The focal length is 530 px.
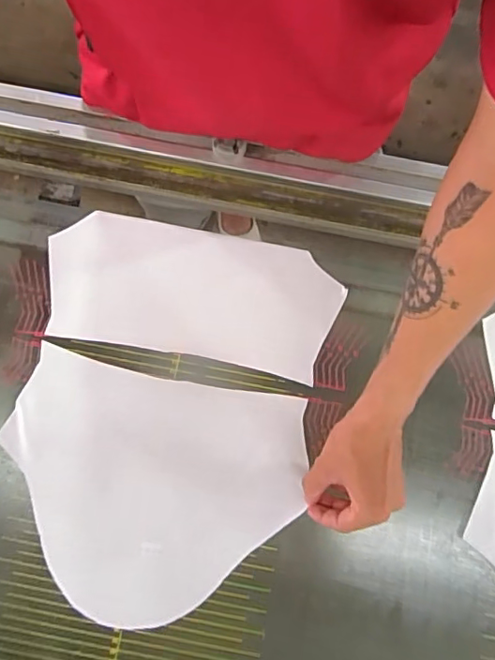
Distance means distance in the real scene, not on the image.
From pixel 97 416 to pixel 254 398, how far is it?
168mm

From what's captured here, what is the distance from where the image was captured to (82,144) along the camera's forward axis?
1.982 ft

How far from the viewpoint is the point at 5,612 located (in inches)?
21.16

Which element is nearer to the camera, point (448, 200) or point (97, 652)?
point (448, 200)

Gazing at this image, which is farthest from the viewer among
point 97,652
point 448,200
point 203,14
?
point 97,652

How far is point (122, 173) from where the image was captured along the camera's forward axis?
0.61 metres

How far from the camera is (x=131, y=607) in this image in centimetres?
53.9

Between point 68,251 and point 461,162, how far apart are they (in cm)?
41.2

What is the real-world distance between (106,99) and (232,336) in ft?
0.95

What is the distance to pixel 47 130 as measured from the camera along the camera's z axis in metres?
0.57

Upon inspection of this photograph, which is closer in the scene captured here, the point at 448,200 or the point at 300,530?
the point at 448,200

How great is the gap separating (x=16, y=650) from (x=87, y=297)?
1.152 feet

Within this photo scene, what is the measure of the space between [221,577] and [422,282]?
1.141 ft

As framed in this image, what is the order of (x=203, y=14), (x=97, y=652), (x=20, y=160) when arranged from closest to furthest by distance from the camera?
(x=203, y=14) < (x=97, y=652) < (x=20, y=160)

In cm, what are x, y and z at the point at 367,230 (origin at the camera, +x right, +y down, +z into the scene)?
(13.9, -11.7, 61.5)

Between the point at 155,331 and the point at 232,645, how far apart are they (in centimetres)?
32.1

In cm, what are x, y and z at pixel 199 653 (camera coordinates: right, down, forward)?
(-4.8, 31.5, 54.8)

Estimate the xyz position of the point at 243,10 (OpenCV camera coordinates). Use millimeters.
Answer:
(-2, -186, 296)

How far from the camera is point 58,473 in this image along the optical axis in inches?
21.68

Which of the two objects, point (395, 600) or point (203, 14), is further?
point (395, 600)

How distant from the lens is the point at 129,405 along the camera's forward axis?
0.57 meters

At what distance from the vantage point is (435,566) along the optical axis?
56.7 cm

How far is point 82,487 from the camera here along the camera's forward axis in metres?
0.55
